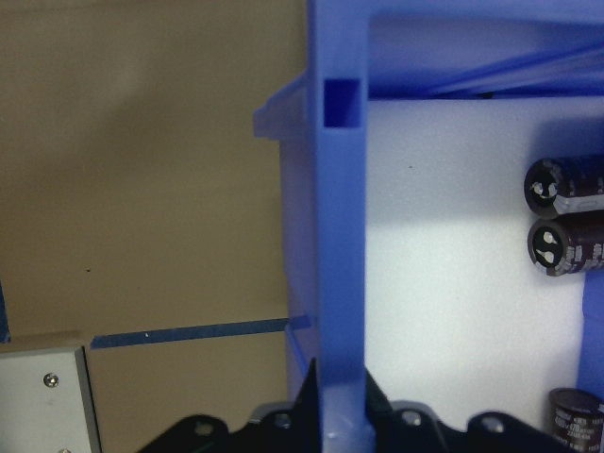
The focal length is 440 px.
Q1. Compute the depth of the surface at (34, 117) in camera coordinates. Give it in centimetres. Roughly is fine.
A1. Roughly 31cm

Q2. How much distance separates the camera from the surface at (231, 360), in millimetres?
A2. Roughly 341mm

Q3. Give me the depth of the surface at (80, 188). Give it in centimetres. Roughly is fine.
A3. Roughly 32cm

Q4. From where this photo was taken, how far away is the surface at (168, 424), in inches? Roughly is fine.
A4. Roughly 14in

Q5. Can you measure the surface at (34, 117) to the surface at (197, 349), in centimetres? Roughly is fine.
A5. Roughly 21cm

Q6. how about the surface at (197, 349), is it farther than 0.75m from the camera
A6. No

